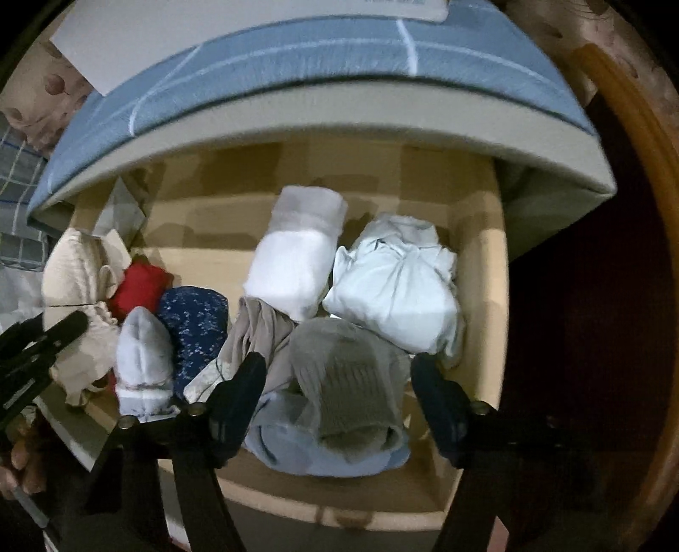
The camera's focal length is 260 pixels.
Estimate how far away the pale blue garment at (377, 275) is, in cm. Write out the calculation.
Physical span: about 10.7 cm
Opposite edges: (334, 263), (456, 298)
Span in pixels = sqrt((456 - 334)^2 + (298 - 263)^2) = 127 px
Depth = focal length * physical span / span in pixels = 260 * 10.7 / 127 = 21.9 cm
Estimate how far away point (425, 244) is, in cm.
21.5
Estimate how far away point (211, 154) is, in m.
0.32
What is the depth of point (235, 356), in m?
0.20
